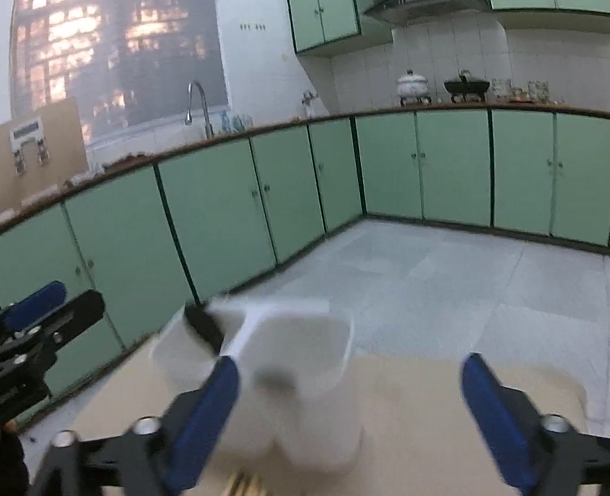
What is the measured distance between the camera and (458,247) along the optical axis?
1.666 meters

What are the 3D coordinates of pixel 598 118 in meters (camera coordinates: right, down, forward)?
(1.384, -0.679, 1.012)

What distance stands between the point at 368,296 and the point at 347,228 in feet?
3.049

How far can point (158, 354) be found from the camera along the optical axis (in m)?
0.222

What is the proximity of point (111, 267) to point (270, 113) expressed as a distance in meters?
1.615

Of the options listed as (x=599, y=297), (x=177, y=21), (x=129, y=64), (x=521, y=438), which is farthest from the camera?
(x=177, y=21)

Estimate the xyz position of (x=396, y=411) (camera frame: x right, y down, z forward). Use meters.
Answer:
(0.081, 0.151, 0.266)

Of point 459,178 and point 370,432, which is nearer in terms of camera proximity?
point 370,432

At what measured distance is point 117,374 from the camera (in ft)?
1.290

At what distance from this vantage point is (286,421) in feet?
0.624

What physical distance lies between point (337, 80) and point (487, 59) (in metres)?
1.347

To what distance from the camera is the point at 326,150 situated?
6.515ft

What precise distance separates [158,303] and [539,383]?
143.3cm

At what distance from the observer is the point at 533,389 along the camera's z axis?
0.771ft

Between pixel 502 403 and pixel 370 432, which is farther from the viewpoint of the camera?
pixel 370 432

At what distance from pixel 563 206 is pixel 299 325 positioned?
1.776 meters

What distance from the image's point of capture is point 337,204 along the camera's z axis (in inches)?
83.53

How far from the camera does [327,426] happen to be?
0.190 meters

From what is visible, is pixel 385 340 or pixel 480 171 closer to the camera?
pixel 385 340

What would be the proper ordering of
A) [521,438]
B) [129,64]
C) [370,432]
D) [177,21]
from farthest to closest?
1. [177,21]
2. [129,64]
3. [370,432]
4. [521,438]

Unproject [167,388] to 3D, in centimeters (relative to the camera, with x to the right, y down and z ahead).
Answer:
(-17.6, 16.8, 35.4)

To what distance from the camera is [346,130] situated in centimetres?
210.0

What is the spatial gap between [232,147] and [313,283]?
2.545ft
